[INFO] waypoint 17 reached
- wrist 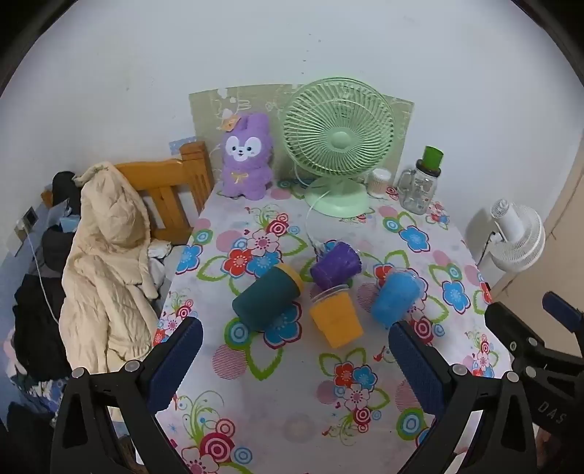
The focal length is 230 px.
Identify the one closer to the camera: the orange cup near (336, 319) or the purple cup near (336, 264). The orange cup is nearer the lens.
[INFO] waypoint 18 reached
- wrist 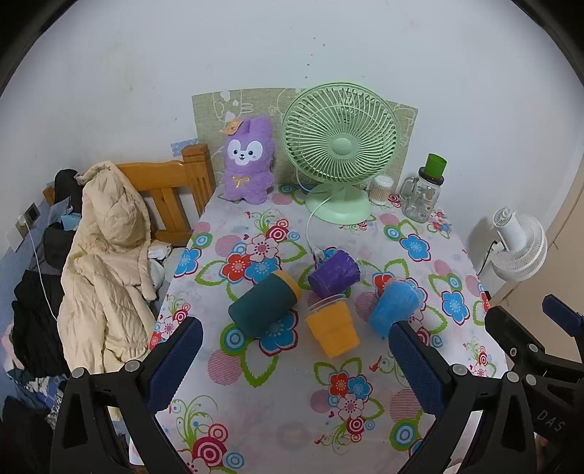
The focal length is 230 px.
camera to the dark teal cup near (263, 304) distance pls 32.8 cm, roughly.
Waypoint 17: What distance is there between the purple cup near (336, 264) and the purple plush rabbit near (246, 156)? Just about 34.0 cm.
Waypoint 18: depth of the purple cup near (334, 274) That's 36.1 cm.
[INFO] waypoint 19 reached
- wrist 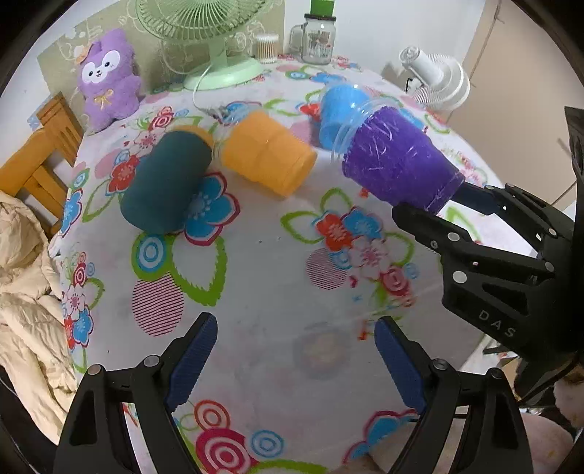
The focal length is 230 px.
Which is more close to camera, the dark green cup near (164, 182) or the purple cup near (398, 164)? I'd say the purple cup.
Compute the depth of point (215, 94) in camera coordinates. I'd say 31.3 cm.
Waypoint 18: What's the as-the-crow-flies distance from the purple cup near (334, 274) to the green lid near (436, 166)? About 37.7 cm apart.
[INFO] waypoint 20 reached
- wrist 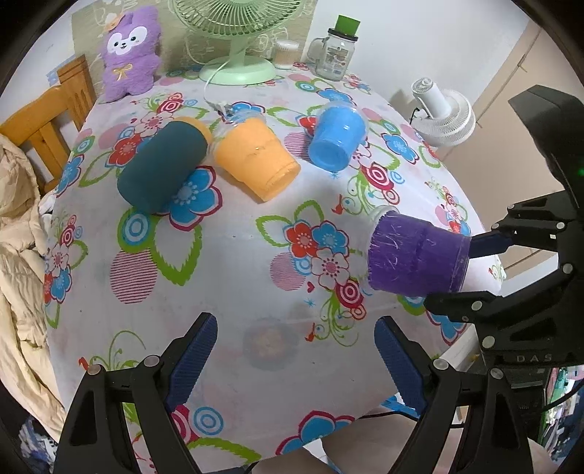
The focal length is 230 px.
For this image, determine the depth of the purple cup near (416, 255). The depth is 13.4 cm.
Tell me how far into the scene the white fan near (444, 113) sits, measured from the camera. Roughly 56.1 cm.
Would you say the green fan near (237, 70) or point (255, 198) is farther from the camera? The green fan near (237, 70).
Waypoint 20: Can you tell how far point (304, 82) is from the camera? Estimated at 39.4 cm.
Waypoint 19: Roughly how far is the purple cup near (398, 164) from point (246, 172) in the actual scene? Looks like 13.1 cm.
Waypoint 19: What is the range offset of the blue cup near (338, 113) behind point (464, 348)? My estimate is 4.4 cm.
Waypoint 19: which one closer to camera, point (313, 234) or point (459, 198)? Point (459, 198).
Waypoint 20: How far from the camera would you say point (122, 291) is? 16.8 cm from the camera.
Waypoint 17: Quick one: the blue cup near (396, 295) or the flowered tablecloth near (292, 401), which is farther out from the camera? The farther one is the blue cup.
